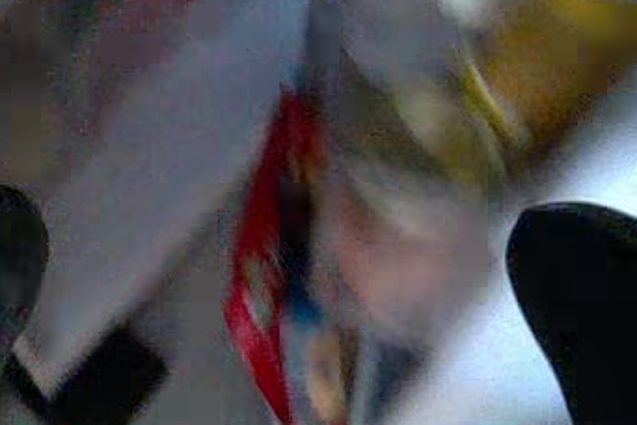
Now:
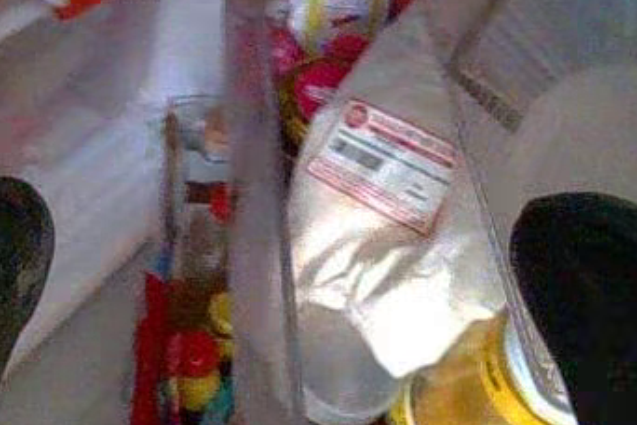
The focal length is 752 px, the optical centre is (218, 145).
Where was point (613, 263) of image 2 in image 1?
on the gripper
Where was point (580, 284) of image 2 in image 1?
on the gripper
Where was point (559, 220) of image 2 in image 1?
on the gripper
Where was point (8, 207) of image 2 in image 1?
on the gripper
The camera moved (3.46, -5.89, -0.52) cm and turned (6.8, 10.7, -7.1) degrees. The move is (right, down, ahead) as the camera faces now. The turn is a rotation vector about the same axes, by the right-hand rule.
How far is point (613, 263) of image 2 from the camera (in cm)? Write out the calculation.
In image 1: it moves with the camera, so can't triangulate
Depth ≈ 8.1 cm
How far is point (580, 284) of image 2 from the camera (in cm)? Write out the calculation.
In image 1: it moves with the camera, so can't triangulate
Depth ≈ 8.8 cm
